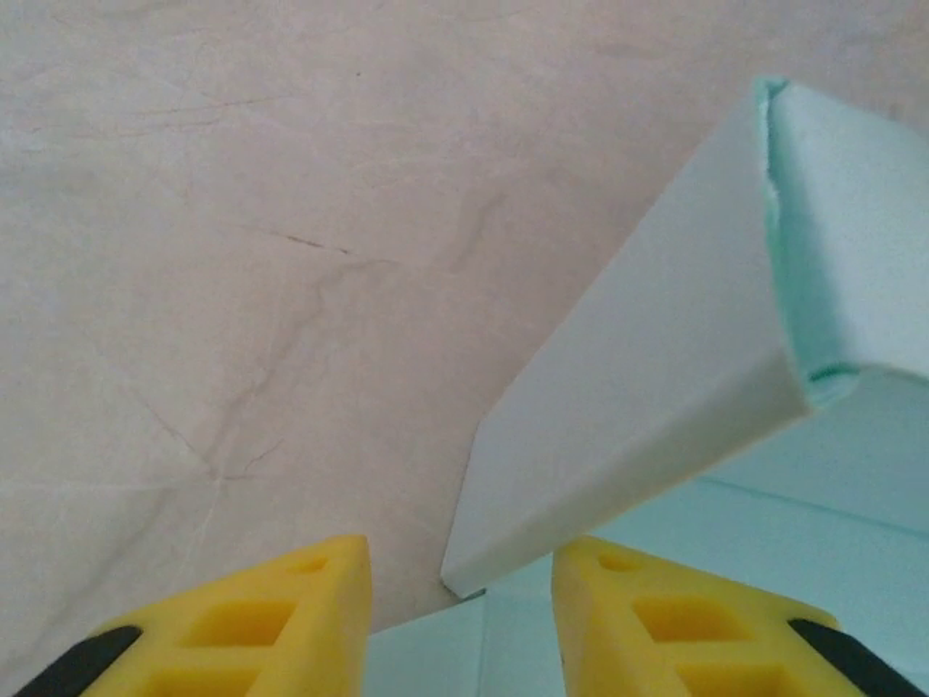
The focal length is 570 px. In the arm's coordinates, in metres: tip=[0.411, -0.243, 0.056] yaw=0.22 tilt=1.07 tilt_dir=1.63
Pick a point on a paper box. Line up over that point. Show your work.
Paper box: at (653, 392)
Spot straight below the gripper: (413, 604)
Gap right in the image ≈ 0.012 m
Gap up in the image ≈ 0.011 m
Image right, in the arm's axes = (cos(yaw), sin(yaw)) = (cos(0.22), sin(0.22)) = (0.976, 0.218)
Image up, in the arm's axes = (-sin(yaw), cos(yaw)) = (-0.218, 0.976)
Move = gap right × image right + gap up × image up = 0.012 × (0.976, 0.218) + 0.011 × (-0.218, 0.976) = (0.009, 0.013) m
Goal = tip + move = (0.411, -0.243) + (0.009, 0.013) = (0.420, -0.230) m
Distance to move = √(0.009² + 0.013²) = 0.016 m
Already lined up (within 0.02 m)? 0.016 < 0.02, so yes
